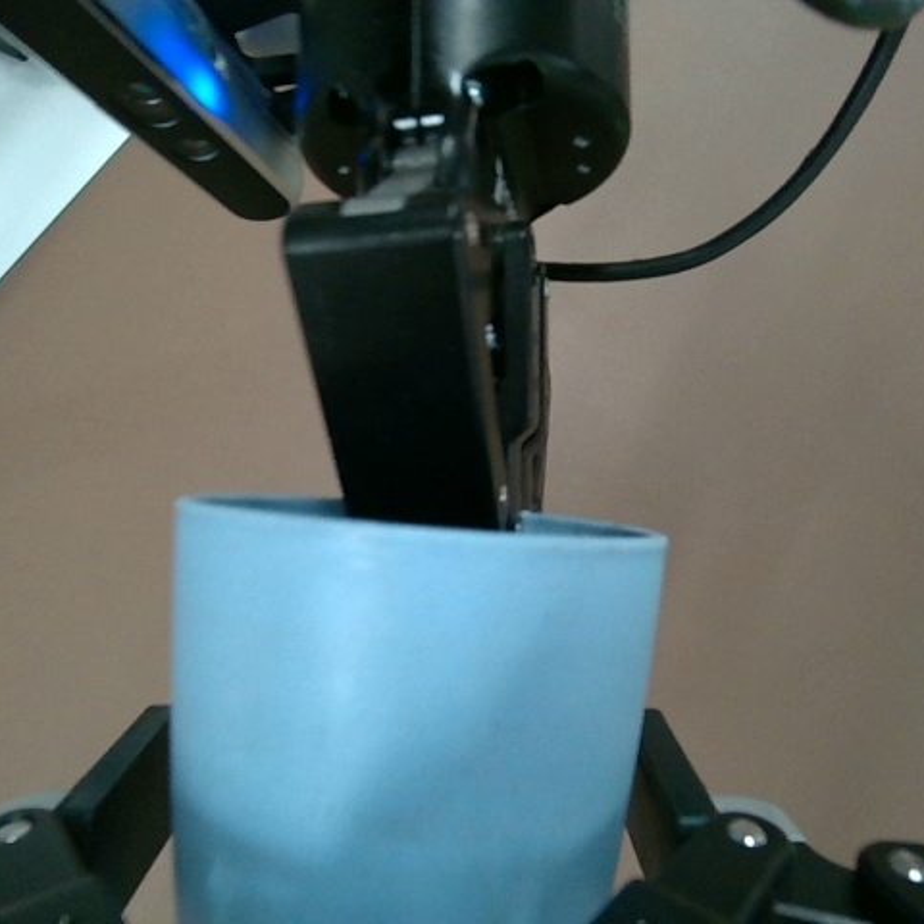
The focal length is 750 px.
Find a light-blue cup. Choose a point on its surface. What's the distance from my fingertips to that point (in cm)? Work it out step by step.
Where the fingertips would meet: at (403, 752), depth ≈ 16.4 cm
Light-blue cup: at (409, 701), depth ≈ 10.3 cm
Forward = object depth - fingertip depth = 10.3 - 16.4 = -6.1 cm
Right of the fingertips ≈ 0.5 cm
Down from the fingertips ≈ -3.0 cm
Total distance = √(forward² + right² + down²) = √((-6.1)² + 0.5² + (-3.0)²) = 6.8 cm
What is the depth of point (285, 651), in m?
0.106
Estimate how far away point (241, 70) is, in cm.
18.8
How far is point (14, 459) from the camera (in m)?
0.588
